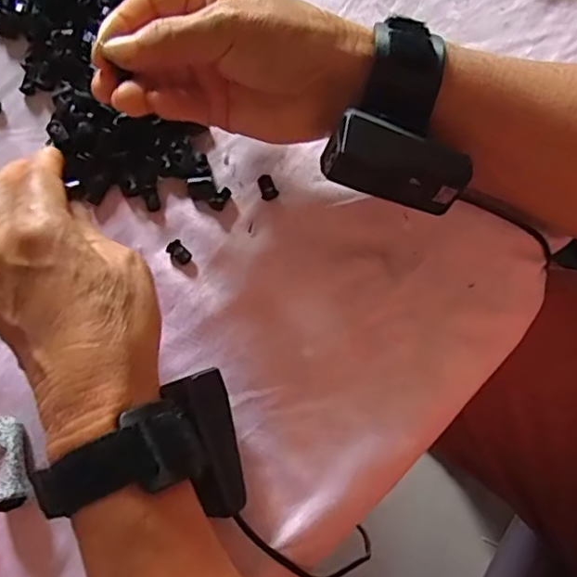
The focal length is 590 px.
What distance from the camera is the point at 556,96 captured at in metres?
0.29

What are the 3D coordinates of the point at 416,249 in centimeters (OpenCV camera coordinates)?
(7.3, -2.2, 33.6)

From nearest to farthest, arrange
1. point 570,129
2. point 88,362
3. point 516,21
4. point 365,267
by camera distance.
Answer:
point 88,362 → point 570,129 → point 365,267 → point 516,21

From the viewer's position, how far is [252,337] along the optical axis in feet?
1.07

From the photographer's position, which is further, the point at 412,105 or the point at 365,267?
the point at 365,267

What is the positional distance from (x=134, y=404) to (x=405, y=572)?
2.198ft

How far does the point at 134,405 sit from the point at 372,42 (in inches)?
7.99

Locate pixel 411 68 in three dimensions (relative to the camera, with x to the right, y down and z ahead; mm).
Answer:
(59, -105, 287)

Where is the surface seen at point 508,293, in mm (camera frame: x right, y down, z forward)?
(124, 3, 329)

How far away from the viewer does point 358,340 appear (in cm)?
32.7

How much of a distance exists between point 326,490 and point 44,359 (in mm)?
155

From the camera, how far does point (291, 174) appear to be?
0.35 metres

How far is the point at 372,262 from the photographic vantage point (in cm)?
33.7

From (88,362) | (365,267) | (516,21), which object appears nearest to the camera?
(88,362)

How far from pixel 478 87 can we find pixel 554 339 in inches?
5.87

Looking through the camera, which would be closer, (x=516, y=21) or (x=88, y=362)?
(x=88, y=362)

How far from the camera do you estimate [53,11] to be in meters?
0.36

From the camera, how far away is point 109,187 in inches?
13.78

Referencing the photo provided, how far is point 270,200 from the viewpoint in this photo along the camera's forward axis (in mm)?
347

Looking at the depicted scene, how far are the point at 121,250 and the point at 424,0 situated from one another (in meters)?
0.25

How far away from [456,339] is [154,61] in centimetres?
21.0

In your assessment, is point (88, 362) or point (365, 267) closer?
point (88, 362)

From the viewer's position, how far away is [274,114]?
30.8 cm
